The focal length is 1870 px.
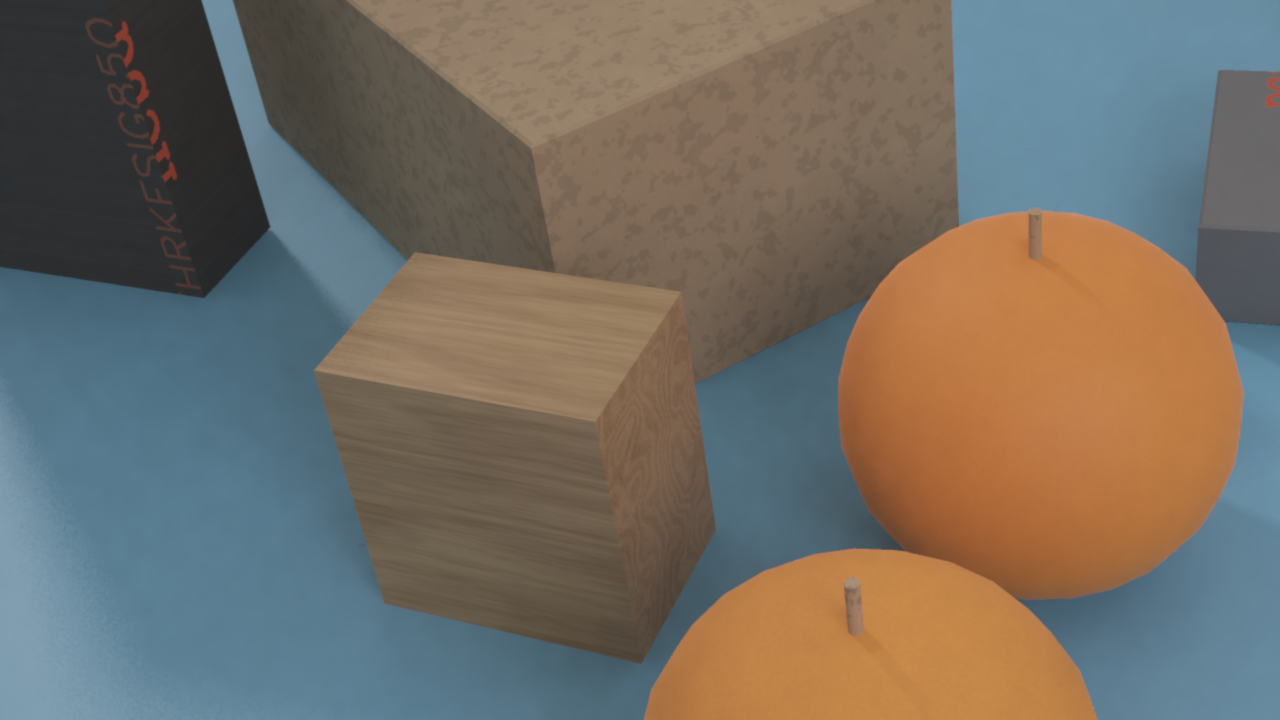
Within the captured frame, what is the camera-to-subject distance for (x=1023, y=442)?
342mm

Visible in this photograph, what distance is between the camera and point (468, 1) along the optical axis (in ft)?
1.492

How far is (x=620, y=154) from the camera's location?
411mm

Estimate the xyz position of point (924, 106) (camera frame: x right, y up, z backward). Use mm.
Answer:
(69, 61, -454)

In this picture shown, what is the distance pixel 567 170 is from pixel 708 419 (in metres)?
0.076

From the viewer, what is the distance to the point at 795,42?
0.423 meters

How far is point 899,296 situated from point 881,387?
1.9 centimetres

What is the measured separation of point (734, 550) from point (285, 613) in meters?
0.100

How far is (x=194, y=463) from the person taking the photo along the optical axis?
1.509 feet

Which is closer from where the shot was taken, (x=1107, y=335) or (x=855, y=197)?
(x=1107, y=335)

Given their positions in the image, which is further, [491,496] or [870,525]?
[870,525]

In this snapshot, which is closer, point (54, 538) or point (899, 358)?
point (899, 358)

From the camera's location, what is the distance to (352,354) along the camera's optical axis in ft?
1.230

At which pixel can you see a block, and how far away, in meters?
[524, 450], 0.361 meters

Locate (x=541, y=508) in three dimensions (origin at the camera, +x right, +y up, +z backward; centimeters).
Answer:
(-1.9, -2.9, -37.0)

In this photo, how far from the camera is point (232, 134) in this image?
517 mm

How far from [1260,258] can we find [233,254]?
27.3 centimetres

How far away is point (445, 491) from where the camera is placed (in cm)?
37.9
